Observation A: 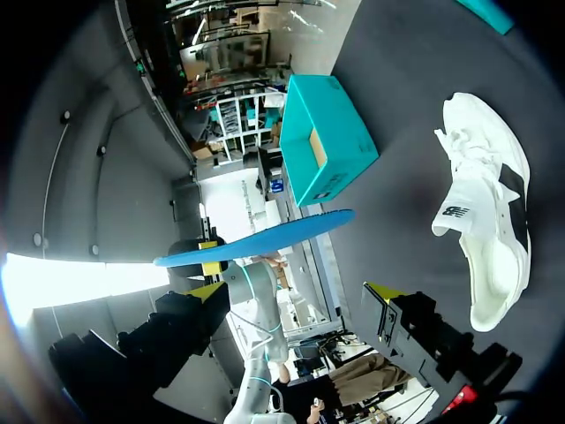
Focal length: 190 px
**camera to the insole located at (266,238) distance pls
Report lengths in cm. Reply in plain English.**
The depth is 16 cm.

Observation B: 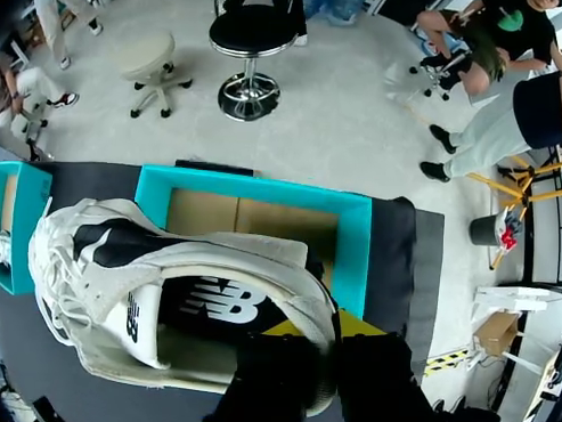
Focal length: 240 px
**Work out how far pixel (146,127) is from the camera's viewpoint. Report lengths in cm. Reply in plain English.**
123 cm.

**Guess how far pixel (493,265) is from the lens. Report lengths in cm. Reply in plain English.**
Around 140 cm.

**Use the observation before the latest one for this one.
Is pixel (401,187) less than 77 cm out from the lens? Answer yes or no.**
yes

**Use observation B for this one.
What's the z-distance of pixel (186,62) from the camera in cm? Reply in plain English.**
The depth is 132 cm.

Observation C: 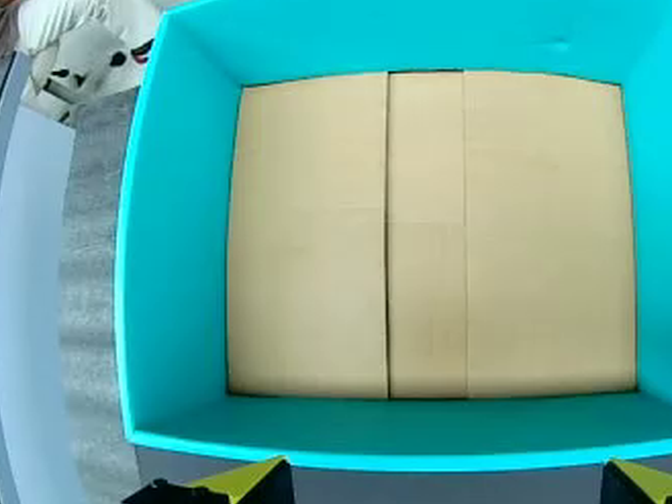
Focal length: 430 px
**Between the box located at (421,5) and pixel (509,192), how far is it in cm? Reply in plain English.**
Roughly 17 cm in a straight line.

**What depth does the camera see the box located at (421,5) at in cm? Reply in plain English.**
About 27 cm from the camera.

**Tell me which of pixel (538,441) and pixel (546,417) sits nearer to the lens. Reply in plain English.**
Pixel (538,441) is closer to the camera.

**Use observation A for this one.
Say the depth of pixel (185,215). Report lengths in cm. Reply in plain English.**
Roughly 426 cm from the viewpoint.

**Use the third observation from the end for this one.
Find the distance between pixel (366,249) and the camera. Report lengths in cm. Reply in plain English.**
Around 55 cm.

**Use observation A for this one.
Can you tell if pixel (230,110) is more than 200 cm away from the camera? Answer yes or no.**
yes

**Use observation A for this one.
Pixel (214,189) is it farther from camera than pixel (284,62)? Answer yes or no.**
yes

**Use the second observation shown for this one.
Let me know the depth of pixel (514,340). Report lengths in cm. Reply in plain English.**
Estimated at 129 cm.

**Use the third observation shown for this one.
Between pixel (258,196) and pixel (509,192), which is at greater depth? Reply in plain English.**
I'd go with pixel (258,196).

